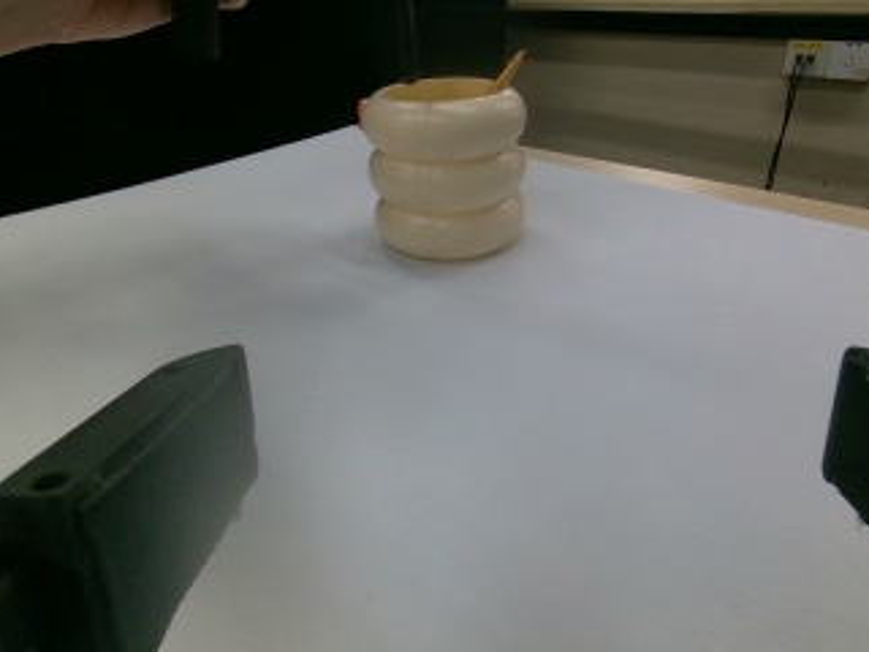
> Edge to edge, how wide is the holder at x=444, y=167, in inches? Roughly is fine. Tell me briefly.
The width across the holder at x=444, y=167 works out to 4 in.
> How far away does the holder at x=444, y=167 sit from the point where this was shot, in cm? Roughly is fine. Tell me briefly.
The camera sees the holder at x=444, y=167 at a depth of 35 cm.
